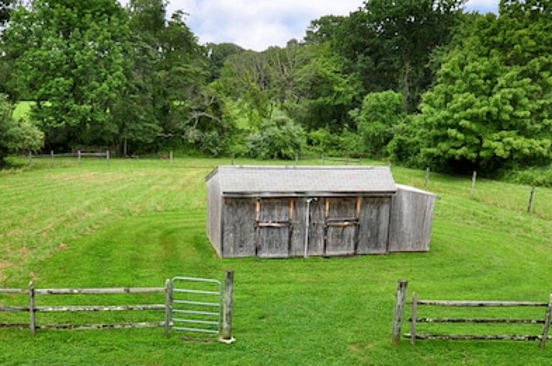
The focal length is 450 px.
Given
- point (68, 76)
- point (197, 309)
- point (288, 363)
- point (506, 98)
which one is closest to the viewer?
point (288, 363)

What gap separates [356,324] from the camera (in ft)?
34.8

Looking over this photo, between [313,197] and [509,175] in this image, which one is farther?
[509,175]

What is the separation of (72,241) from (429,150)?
24746 mm

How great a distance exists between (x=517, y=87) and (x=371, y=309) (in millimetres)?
26055

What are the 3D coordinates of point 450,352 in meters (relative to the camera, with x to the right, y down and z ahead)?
(3.71, 3.59, 9.60)

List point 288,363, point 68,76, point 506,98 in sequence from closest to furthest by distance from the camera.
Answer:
point 288,363
point 506,98
point 68,76

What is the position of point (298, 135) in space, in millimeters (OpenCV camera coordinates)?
(2287, -4775, 44290)

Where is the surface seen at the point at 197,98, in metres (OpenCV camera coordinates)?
(-7.91, -8.61, 45.63)

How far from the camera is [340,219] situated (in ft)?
50.6

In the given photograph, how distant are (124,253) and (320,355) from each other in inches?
326

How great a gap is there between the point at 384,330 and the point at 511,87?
26.8 meters

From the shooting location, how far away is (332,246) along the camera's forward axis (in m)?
15.5

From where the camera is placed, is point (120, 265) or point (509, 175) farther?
point (509, 175)

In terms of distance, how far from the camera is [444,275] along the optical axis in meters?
13.8

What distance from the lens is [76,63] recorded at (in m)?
38.1

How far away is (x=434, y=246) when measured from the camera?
55.2 ft

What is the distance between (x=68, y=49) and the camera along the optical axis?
123 ft

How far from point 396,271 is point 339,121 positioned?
42622 mm

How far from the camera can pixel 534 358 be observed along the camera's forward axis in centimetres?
940

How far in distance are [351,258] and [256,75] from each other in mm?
42148

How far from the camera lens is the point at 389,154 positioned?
42.1 meters

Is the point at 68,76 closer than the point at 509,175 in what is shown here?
No
